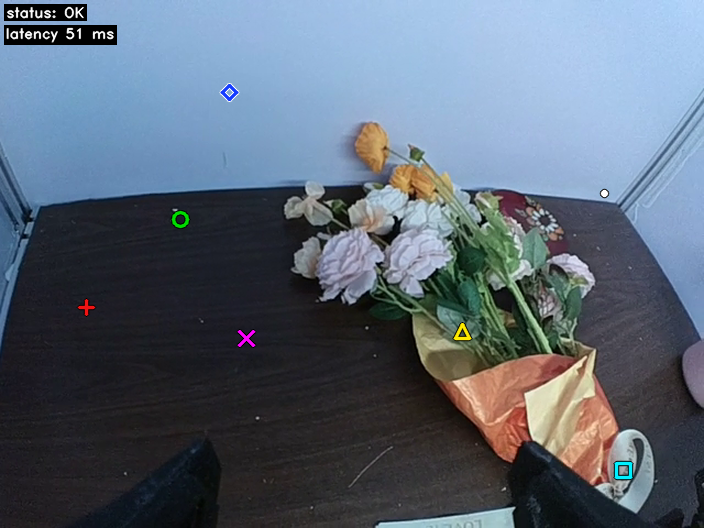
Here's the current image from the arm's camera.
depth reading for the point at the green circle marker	0.403m
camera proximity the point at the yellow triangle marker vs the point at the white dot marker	the point at the yellow triangle marker
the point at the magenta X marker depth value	0.340m
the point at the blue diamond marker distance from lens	0.356m
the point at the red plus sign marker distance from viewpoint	0.307m
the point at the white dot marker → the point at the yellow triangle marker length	0.616m
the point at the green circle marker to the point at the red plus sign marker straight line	0.153m
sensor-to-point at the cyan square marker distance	0.277m
